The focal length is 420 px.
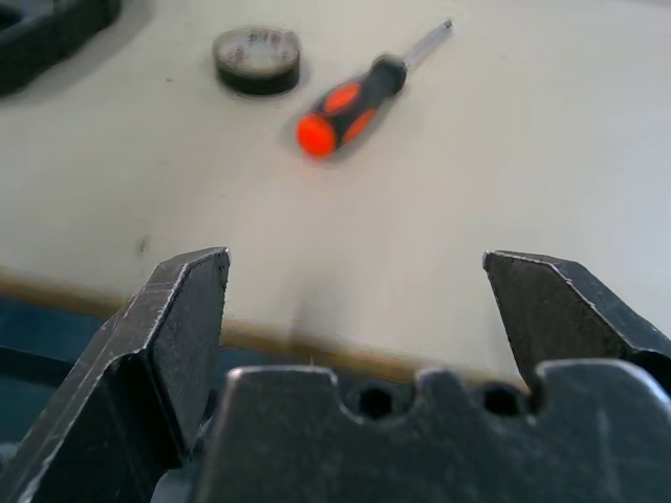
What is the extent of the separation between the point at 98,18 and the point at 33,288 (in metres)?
0.201

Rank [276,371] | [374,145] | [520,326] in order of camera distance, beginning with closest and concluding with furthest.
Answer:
[276,371] → [520,326] → [374,145]

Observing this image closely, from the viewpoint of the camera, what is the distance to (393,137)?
251 millimetres

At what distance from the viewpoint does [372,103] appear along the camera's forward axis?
0.811 feet

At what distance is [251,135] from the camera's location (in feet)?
0.797

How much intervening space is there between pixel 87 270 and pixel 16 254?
0.034 metres

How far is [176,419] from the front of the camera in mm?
65

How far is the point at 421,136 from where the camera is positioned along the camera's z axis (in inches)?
9.99

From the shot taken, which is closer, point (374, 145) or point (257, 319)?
point (257, 319)

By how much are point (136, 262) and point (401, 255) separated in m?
0.124

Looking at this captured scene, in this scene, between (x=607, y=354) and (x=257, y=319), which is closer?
(x=607, y=354)

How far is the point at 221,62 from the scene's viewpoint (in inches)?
10.18

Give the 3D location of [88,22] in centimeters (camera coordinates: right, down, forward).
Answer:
(-15.7, -14.8, 27.2)

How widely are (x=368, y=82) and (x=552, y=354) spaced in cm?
21.3

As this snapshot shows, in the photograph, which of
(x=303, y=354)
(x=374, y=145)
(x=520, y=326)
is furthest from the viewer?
(x=374, y=145)

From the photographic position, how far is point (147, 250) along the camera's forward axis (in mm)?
192

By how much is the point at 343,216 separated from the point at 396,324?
63mm

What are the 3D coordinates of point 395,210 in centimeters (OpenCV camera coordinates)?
(3.6, -1.9, 21.9)

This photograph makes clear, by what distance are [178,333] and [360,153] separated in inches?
7.49

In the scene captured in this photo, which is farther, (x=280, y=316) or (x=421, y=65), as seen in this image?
(x=421, y=65)

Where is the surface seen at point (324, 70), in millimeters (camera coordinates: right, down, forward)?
(-2, -122, 286)

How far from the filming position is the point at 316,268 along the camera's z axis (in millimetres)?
195

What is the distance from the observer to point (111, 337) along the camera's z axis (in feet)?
0.204
